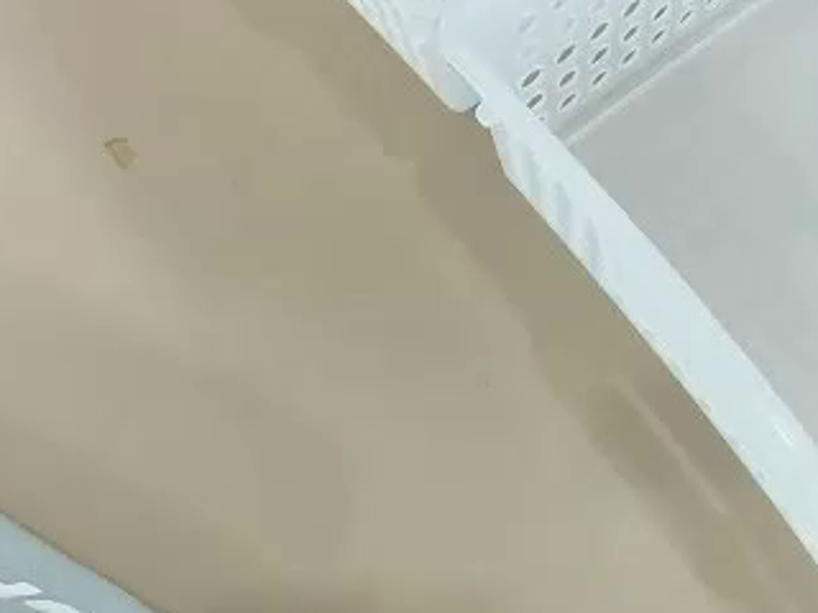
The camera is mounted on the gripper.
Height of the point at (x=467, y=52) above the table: 76 mm
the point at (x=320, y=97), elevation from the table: 0 mm
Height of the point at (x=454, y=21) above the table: 76 mm
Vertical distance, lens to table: 253 mm
